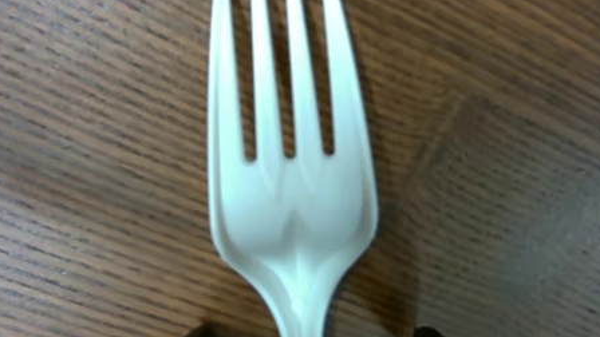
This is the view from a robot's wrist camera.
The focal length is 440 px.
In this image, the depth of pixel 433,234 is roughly 9.3 centimetres.
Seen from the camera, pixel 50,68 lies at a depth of 8.1 centimetres.
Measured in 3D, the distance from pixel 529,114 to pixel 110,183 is 8.5 centimetres.
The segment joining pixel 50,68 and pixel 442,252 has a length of 8.6 centimetres.
